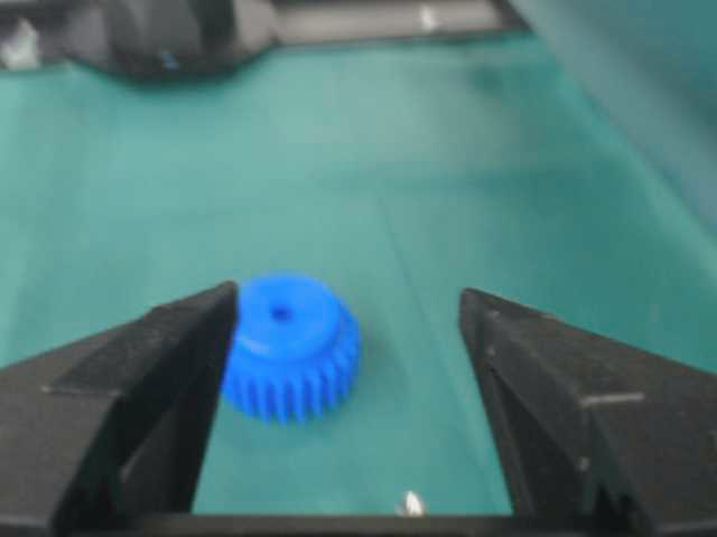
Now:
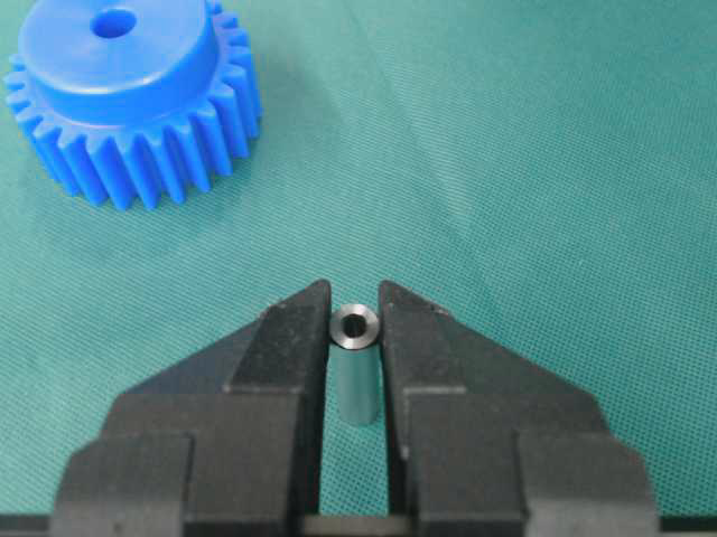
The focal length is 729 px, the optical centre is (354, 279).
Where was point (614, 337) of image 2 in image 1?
out of view
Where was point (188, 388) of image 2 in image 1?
on the gripper
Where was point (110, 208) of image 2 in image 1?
[258, 422]
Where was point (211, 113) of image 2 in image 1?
[331, 370]
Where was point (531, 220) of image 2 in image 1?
hidden
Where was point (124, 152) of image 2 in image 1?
[279, 392]
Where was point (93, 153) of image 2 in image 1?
[261, 391]
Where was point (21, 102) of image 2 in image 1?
hidden
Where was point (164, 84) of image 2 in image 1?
[309, 353]
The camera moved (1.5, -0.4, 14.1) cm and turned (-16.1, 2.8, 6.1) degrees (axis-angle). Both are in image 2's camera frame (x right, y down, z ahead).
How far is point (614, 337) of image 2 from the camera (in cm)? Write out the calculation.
Match in image 1: out of view, so can't triangulate
Depth by eye ~ 21.1 cm
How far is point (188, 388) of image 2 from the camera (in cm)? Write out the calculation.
Match in image 1: it moves with the camera, so can't triangulate
Depth by eye ~ 9.3 cm
